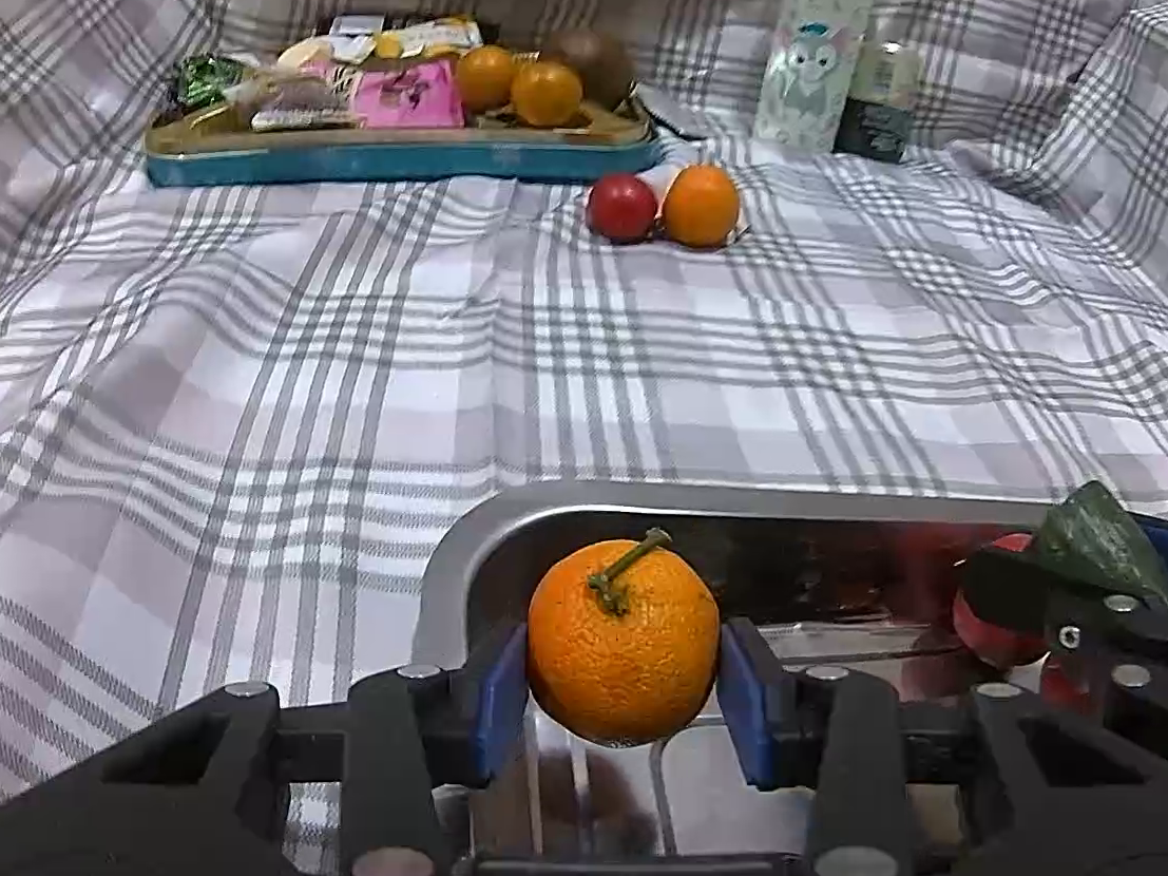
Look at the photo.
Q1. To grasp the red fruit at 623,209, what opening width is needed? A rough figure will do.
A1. around 3 cm

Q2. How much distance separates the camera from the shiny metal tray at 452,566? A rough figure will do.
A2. around 20 cm

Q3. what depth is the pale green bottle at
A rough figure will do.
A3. around 49 cm

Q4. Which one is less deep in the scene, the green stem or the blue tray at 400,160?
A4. the green stem

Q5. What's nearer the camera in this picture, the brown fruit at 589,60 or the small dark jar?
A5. the brown fruit

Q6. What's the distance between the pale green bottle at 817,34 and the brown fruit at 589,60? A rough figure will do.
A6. around 17 cm

